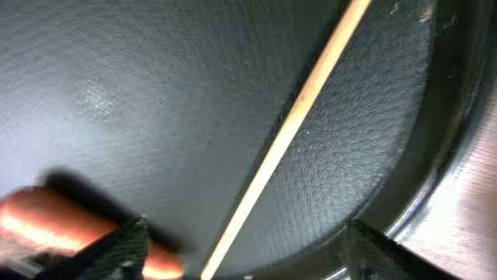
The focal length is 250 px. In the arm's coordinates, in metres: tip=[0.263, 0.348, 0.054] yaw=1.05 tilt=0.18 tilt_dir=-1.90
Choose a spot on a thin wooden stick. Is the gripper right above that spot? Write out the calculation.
Thin wooden stick: pixel (295, 119)
Where the gripper would land: (264, 155)
Offset right in the image: about 0.015 m
Offset up in the image: about 0.024 m
Image right, in the arm's axes = (cos(yaw), sin(yaw)) = (cos(1.05), sin(1.05)) = (0.498, 0.867)
Image up, in the arm's axes = (-sin(yaw), cos(yaw)) = (-0.867, 0.498)
Move = offset right * image right + offset up * image up = 0.015 * (0.498, 0.867) + 0.024 * (-0.867, 0.498) = (-0.013, 0.025) m
Goal = tip + move = (0.263, 0.348) + (-0.013, 0.025) = (0.250, 0.373) m
Length of the move = sqrt((-0.013)^2 + 0.025^2) = 0.028 m
Lined up (within 0.02 m)? 0.028 >= 0.02, so no
